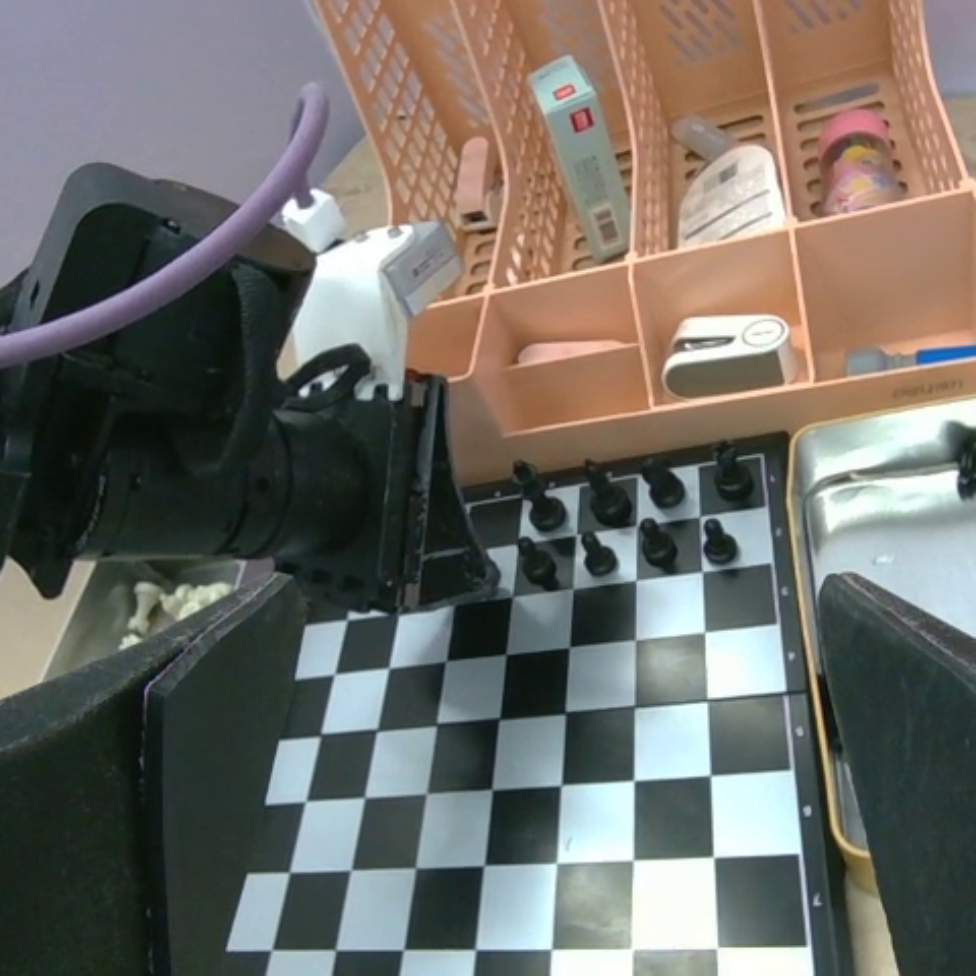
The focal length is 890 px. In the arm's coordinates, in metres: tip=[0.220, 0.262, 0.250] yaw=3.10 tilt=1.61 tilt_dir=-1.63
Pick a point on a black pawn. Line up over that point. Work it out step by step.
Black pawn: pixel (720, 543)
Spot straight below the gripper: (786, 939)
Error right in the picture: about -0.001 m
Error up in the picture: about 0.165 m
Picture right, in the arm's axes = (cos(yaw), sin(yaw)) = (cos(3.10), sin(3.10)) = (-0.999, 0.042)
Picture up, in the arm's axes = (-sin(yaw), cos(yaw)) = (-0.042, -0.999)
Move = error right * picture right + error up * picture up = -0.001 * (-0.999, 0.042) + 0.165 * (-0.042, -0.999) = (-0.006, -0.165) m
Target = tip + move = (0.220, 0.262) + (-0.006, -0.165) = (0.214, 0.097) m
Length of the move = sqrt((-0.006)^2 + (-0.165)^2) = 0.165 m
Already lined up (within 0.02 m)? 0.165 >= 0.02, so no
